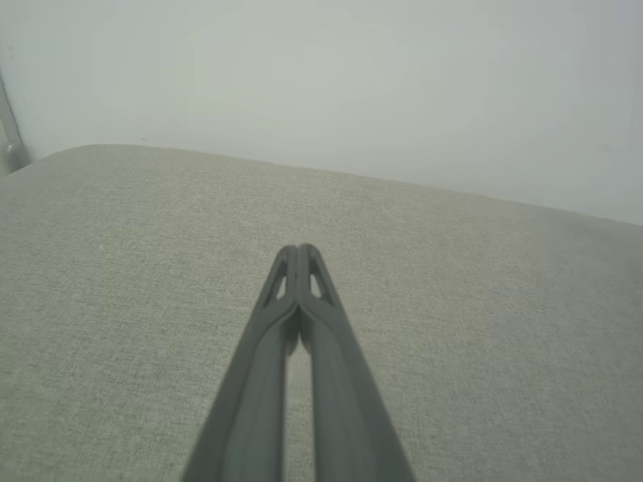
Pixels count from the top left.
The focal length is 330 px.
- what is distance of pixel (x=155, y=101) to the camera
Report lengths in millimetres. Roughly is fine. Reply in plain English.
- Roughly 625 millimeters.
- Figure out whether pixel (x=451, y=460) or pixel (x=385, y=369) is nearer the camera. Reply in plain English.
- Pixel (x=451, y=460) is nearer the lens.
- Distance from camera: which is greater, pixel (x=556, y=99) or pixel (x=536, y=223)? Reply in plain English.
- That would be pixel (x=556, y=99).
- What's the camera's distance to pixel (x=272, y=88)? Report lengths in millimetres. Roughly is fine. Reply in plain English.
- 600 millimeters, roughly.
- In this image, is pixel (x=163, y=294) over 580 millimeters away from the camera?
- no
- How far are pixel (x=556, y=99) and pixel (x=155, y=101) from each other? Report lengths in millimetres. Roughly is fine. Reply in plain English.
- Estimated: 761 millimeters.
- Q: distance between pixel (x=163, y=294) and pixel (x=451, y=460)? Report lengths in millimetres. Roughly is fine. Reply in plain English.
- That's roughly 215 millimeters.
